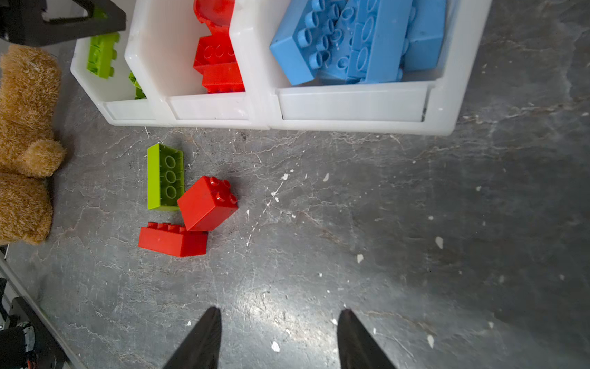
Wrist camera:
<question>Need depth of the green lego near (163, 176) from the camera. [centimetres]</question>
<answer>I'd estimate 23.4 centimetres.</answer>
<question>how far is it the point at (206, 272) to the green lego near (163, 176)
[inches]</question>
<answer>Best guess: 4.0 inches.</answer>
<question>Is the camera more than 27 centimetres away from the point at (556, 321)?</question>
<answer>no</answer>
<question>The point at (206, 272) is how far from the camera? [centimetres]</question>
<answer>Looks like 22.4 centimetres.</answer>
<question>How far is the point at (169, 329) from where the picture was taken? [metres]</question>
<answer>Its depth is about 0.234 metres.</answer>
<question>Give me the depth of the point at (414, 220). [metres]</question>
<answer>Somewhere near 0.159 metres.</answer>
